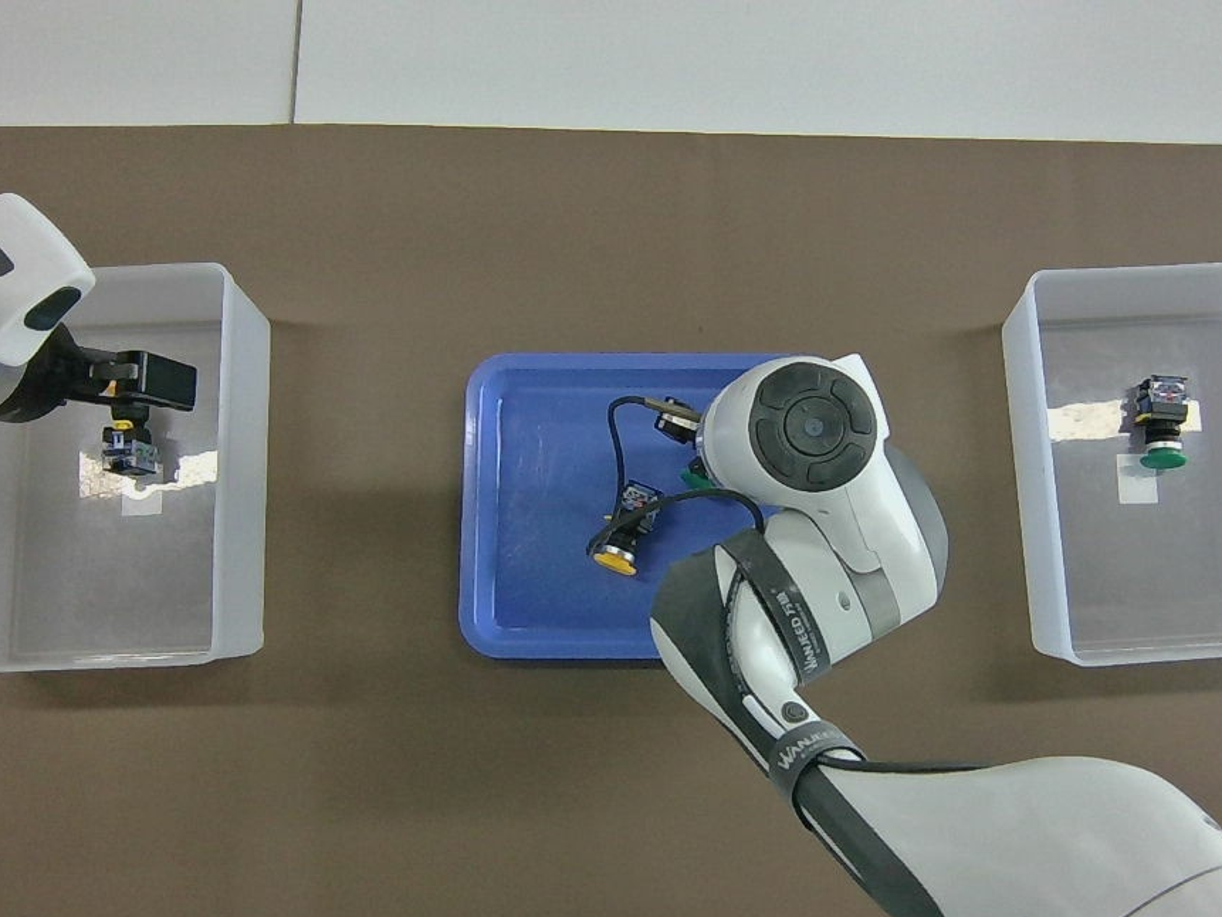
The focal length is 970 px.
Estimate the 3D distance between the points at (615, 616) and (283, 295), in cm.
42.8
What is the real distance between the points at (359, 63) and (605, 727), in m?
0.68
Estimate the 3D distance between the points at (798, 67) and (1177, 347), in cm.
44.6
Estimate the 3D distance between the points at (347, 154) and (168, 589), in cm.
43.5
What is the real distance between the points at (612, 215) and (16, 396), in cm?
52.5
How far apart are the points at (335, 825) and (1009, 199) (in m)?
0.84
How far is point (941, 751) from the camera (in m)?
0.85
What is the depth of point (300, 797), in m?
0.83
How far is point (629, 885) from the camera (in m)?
0.84
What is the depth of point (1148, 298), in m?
0.90
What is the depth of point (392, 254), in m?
0.91
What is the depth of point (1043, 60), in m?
0.95
